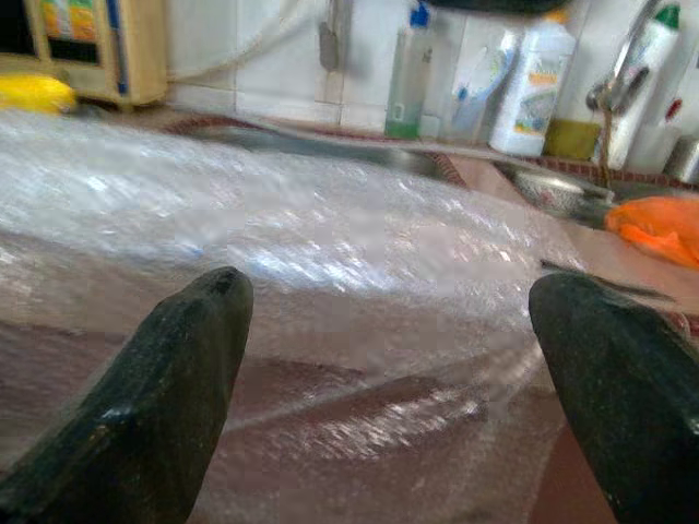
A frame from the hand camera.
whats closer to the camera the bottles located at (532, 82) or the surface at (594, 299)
The surface at (594, 299).

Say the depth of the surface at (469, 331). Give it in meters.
0.287 m from the camera.

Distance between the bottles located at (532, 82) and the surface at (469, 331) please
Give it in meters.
~0.552 m

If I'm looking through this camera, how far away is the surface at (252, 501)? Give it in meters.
It's about 0.432 m away.

